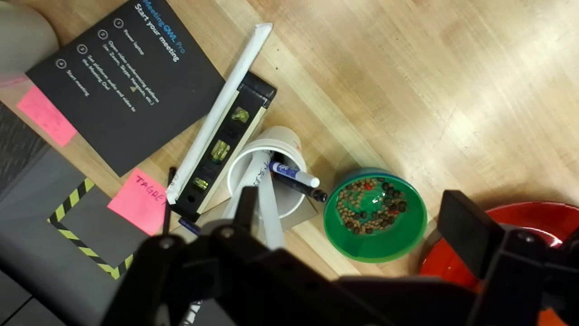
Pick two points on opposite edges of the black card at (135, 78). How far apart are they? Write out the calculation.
Real span: about 16.9 cm
Edges: (73, 124), (192, 37)
Apparent span = sqrt((192 - 73)^2 + (124 - 37)^2) = 147 px
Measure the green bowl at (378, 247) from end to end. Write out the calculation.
Real span: about 11.7 cm
Edges: (333, 192), (417, 243)
Apparent span = sqrt((417 - 333)^2 + (243 - 192)^2) = 98 px
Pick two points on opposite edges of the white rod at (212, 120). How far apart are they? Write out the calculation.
Real span: about 25.6 cm
Edges: (168, 201), (266, 23)
Apparent span = sqrt((266 - 168)^2 + (201 - 23)^2) = 203 px
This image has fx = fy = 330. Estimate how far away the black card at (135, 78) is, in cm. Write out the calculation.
Distance = focal length * real span / apparent span = 330 * 16.9 / 147 = 37.9 cm
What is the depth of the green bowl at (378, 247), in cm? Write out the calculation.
Distance = focal length * real span / apparent span = 330 * 11.7 / 98 = 39.4 cm
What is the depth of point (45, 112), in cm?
43.8
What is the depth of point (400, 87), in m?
0.385
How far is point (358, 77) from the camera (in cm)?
38.5
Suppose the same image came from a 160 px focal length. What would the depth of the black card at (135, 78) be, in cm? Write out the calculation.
Distance = focal length * real span / apparent span = 160 * 16.9 / 147 = 18.4 cm
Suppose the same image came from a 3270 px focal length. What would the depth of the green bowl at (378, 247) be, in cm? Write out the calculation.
Distance = focal length * real span / apparent span = 3270 * 11.7 / 98 = 390.4 cm
